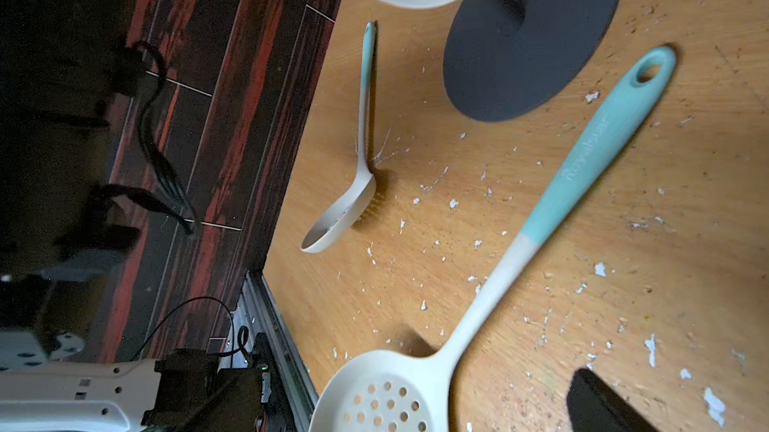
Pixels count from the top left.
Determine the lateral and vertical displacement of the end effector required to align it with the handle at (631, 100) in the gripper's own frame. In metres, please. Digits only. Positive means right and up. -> 0.111, 0.051
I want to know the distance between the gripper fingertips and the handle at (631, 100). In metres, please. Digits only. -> 0.164
